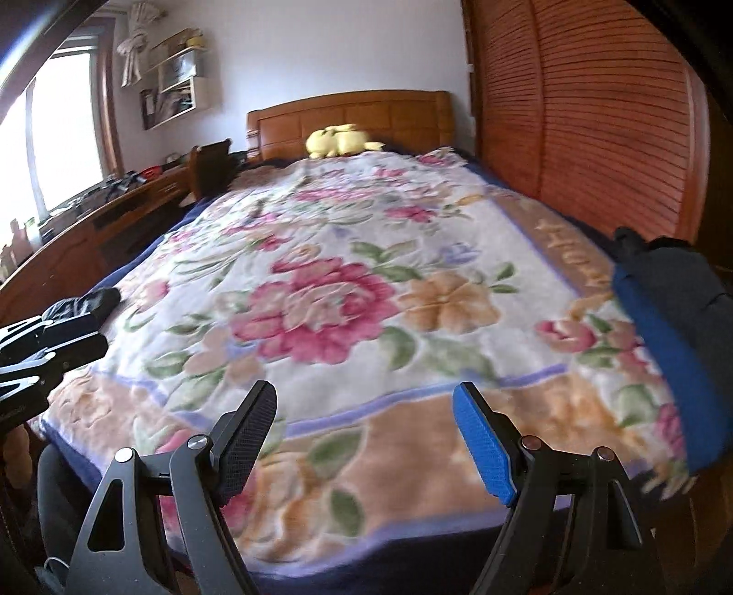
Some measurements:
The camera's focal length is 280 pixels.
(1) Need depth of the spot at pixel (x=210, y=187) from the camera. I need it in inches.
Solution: 52.5 in
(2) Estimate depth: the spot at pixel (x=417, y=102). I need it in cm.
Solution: 145.9 cm
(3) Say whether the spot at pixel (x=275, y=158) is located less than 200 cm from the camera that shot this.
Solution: Yes
